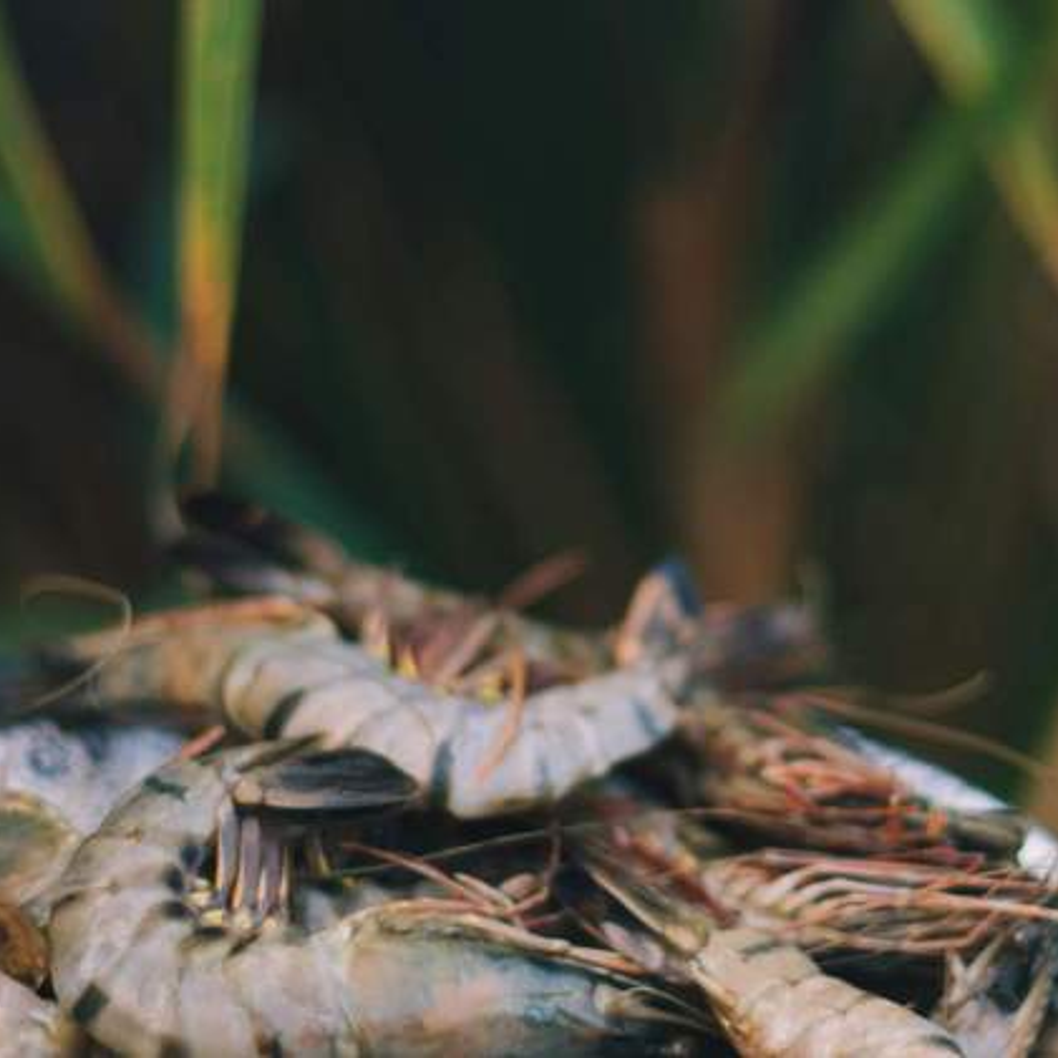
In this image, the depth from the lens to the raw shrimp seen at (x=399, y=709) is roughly 560 millimetres.
